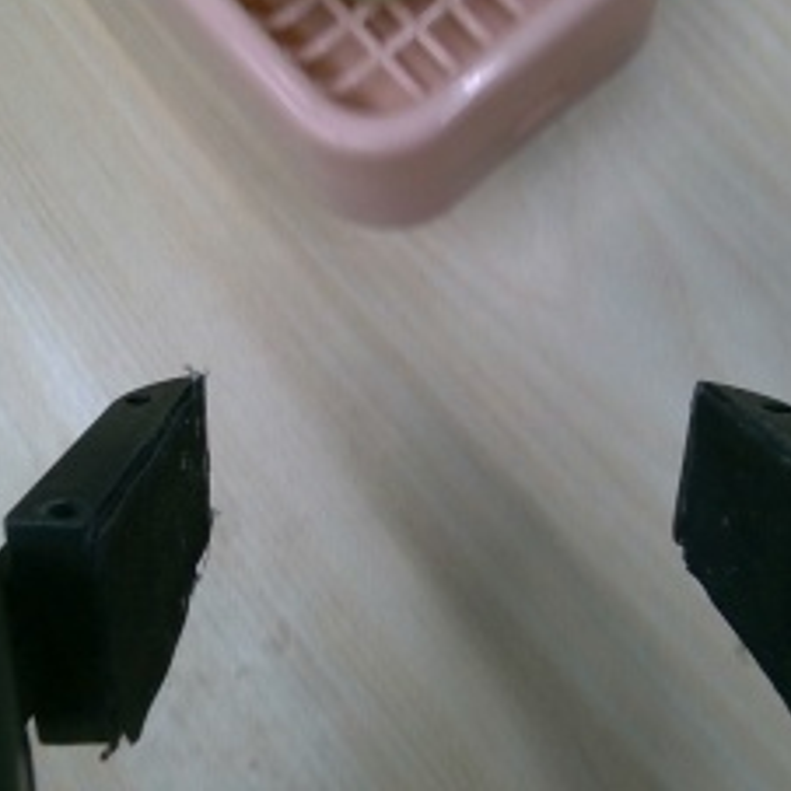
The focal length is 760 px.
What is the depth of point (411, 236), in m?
0.161
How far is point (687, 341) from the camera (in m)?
0.152
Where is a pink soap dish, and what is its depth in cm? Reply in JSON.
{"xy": [439, 113], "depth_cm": 13.0}
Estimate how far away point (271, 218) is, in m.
0.164
